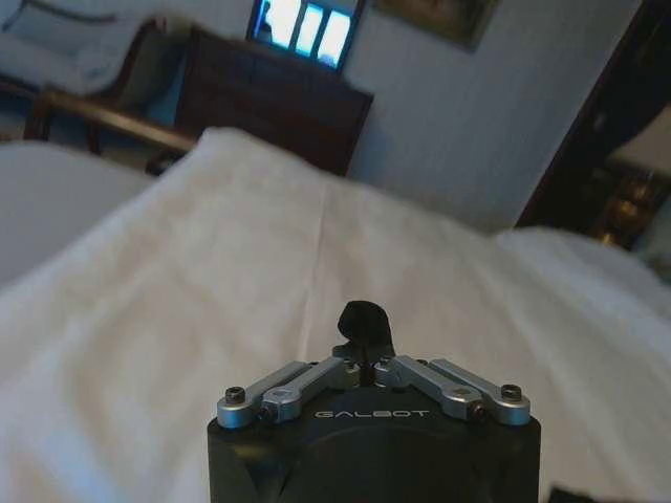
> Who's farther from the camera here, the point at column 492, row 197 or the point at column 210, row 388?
the point at column 492, row 197
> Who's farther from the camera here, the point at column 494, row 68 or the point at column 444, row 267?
the point at column 494, row 68
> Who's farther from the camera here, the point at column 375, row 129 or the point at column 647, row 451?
the point at column 375, row 129
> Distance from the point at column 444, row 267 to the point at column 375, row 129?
246.3 centimetres
